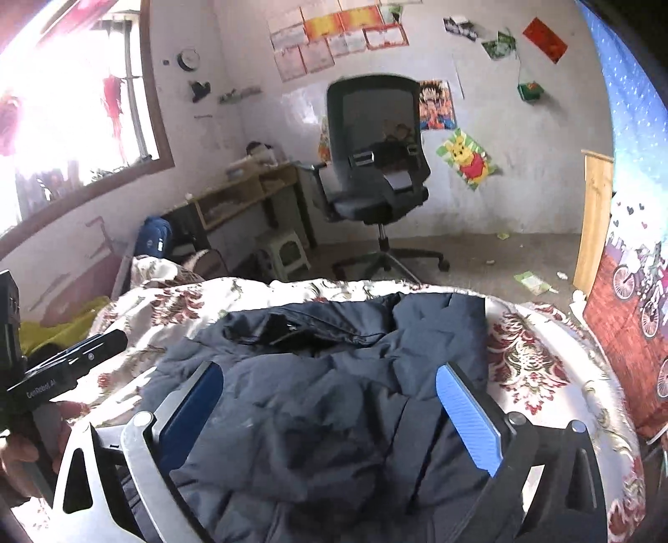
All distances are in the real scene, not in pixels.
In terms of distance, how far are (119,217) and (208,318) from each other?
83.7 cm

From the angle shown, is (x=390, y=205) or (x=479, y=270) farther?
(x=479, y=270)

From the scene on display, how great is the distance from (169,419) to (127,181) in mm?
1332

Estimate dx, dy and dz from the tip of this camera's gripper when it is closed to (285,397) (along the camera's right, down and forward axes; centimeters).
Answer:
(-4.5, 6.9, 10.5)

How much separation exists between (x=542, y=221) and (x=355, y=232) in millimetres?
1494

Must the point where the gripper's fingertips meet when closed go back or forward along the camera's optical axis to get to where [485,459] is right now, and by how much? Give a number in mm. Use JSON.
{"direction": "back", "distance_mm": 70}

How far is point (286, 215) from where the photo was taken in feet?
6.495

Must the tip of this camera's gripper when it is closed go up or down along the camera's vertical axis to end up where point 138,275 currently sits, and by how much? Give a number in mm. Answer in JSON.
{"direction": "up", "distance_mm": 88}

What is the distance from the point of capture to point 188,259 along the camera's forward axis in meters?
0.850

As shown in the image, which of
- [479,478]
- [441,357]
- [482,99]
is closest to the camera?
[479,478]

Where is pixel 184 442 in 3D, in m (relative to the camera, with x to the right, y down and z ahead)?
(-0.053, 0.056, 0.070)

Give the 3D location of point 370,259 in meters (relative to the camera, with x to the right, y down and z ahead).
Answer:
(0.209, -0.161, 1.322)

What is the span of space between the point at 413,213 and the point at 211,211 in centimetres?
134.9

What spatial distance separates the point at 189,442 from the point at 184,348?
1.304 ft

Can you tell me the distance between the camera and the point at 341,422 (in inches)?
8.62

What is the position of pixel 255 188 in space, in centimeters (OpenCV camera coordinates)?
(-41.0, -56.0, 129.0)

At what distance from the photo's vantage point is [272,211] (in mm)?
1988

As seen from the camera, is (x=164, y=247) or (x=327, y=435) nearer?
(x=327, y=435)

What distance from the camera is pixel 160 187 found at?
3.423 ft

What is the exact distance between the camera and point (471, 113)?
118.6 centimetres

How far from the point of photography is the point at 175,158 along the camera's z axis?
1115 millimetres

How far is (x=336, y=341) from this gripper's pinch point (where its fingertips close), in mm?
209

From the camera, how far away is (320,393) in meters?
0.240

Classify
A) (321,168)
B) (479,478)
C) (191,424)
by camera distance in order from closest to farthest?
(191,424)
(479,478)
(321,168)

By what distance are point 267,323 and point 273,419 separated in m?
0.162

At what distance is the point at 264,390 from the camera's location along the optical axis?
0.794 ft

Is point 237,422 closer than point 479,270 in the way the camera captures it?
Yes
